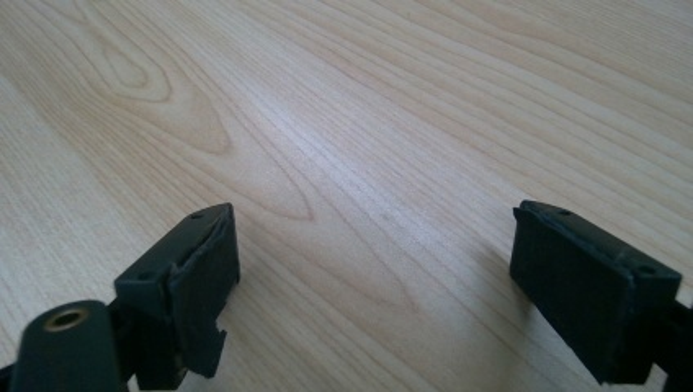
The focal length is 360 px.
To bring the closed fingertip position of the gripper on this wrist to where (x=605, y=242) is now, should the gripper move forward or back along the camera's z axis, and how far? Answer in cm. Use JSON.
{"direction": "back", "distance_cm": 4.6}

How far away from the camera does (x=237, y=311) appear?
102 mm

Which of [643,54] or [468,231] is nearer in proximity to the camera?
[468,231]

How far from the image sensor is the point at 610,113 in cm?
13.4

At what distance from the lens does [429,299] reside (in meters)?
0.103

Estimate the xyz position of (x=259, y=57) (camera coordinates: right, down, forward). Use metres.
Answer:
(-0.036, -0.057, 0.147)

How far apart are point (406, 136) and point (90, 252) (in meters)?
0.110

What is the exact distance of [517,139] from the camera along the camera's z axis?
129 millimetres

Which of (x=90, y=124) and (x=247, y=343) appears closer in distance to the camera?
(x=247, y=343)

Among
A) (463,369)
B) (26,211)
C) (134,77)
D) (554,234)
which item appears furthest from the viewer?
(134,77)

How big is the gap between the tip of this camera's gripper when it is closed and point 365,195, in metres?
0.009

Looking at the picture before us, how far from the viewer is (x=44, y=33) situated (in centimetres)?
15.6

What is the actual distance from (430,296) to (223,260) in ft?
0.195

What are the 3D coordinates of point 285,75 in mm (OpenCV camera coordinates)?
(-24, -48, 143)

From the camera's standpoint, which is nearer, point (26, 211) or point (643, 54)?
point (26, 211)

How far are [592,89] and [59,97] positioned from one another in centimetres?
21.0

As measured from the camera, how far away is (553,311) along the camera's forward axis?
0.251 ft

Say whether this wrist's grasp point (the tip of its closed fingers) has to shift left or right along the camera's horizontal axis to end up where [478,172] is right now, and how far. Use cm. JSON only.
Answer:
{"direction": "right", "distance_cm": 3.7}

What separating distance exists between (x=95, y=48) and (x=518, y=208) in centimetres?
17.6

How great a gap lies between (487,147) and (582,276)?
68 millimetres

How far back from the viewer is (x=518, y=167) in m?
0.123

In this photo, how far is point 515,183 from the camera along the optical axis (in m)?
0.121

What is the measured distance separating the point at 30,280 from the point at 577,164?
181 millimetres

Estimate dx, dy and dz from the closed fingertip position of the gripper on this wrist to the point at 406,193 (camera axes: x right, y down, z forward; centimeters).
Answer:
(1.1, -0.7, 0.6)

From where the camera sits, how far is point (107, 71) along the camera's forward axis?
0.474ft

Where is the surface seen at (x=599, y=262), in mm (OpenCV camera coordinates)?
(45, 12, 63)

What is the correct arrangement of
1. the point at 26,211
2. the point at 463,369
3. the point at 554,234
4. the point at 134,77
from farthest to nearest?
the point at 134,77
the point at 26,211
the point at 463,369
the point at 554,234
